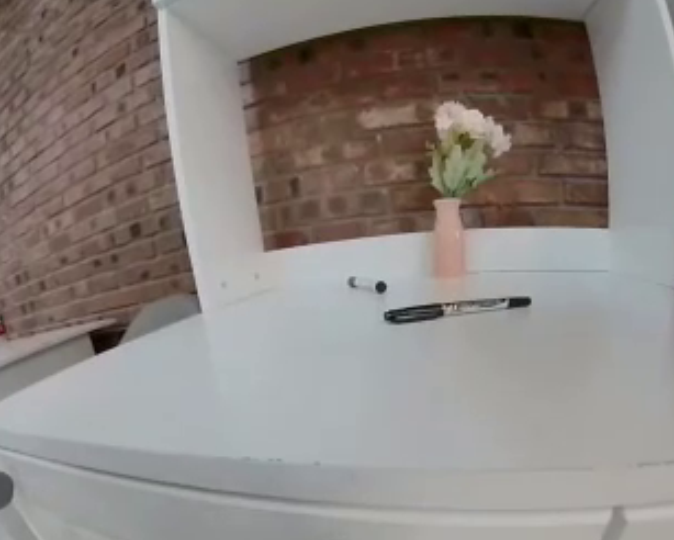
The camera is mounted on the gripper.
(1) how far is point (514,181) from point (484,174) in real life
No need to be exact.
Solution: 15 centimetres
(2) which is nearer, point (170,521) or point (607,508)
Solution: Point (607,508)
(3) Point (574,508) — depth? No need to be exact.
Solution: 7 centimetres
